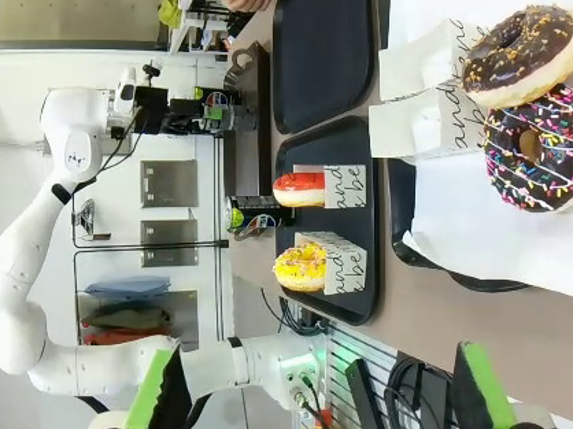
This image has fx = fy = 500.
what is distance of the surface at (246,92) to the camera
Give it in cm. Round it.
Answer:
roughly 106 cm
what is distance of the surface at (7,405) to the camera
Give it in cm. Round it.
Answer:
roughly 288 cm
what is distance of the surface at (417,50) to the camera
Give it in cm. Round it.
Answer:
roughly 41 cm
